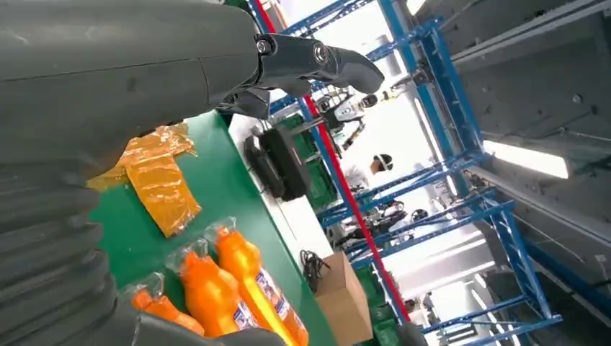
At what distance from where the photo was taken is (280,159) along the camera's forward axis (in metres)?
1.049

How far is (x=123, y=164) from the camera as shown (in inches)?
17.62
